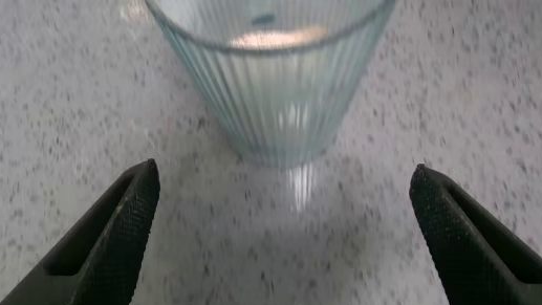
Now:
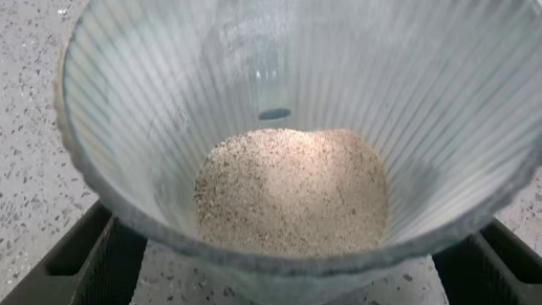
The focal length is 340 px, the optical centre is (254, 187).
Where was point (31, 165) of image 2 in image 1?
[71, 86]
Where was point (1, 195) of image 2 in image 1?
[52, 111]
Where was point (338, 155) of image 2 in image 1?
hidden
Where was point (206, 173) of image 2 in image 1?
hidden
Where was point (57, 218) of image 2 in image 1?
[100, 124]
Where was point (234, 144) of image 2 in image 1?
hidden
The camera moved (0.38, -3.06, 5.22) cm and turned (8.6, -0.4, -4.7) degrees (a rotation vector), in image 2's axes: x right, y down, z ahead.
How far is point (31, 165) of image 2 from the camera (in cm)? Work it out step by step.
In image 1: (71, 86)
Lens distortion: small
With the camera's turn undone = (71, 86) rotated by (-8.6, 0.4, 4.7) degrees = (87, 126)
Parallax in x = 87 - 31 = 56 px
Pixels from centre = 87 - 254 = -167 px
Depth = (focal length * move right - pixels from centre * move ahead) / parallax = (340 * 0.38 - (-167) * 5.22) / 56 = (129.2 - (-871.74)) / 56 = 1000.94 / 56 = 17.9 cm
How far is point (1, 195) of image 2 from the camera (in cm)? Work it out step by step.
In image 1: (52, 111)
Lens distortion: small
With the camera's turn undone = (52, 111) rotated by (-8.6, 0.4, 4.7) degrees = (65, 148)
Parallax in x = 65 - 1 = 64 px
Pixels from centre = 65 - 254 = -189 px
Depth = (focal length * move right - pixels from centre * move ahead) / parallax = (340 * 0.38 - (-189) * 5.22) / 64 = (129.2 - (-986.58)) / 64 = 1115.78 / 64 = 17.4 cm
